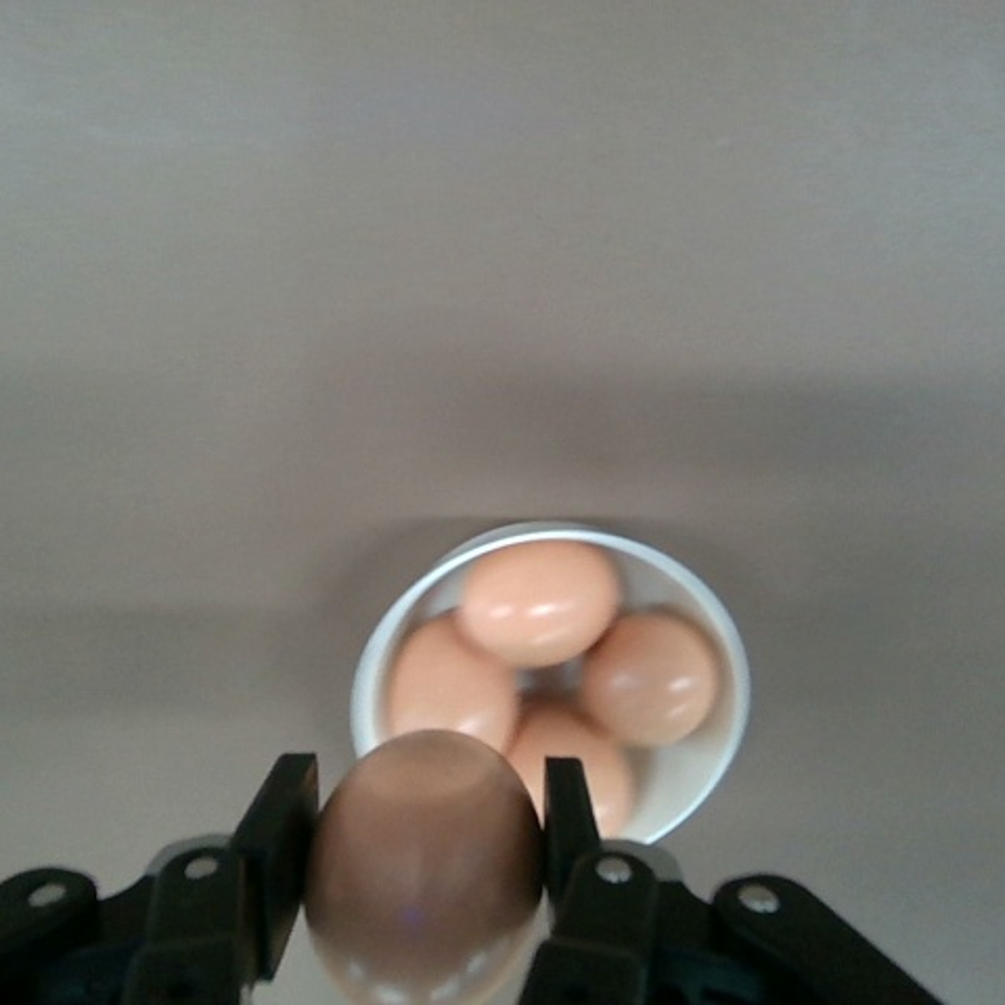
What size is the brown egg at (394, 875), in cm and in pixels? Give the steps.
Real size ≈ 4.5 cm
Endpoints: (311, 933), (523, 787)
Apparent size = √((523 − 311)² + (933 − 787)²) = 257 px
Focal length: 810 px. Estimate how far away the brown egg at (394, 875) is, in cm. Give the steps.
Depth = focal length × real size / apparent size = 810 × 4.5 / 257 = 14.2 cm
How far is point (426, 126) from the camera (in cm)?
24.0
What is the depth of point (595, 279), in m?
0.255
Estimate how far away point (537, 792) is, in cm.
24.1
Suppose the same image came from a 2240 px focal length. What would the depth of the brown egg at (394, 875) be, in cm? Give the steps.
Depth = focal length × real size / apparent size = 2240 × 4.5 / 257 = 39.2 cm
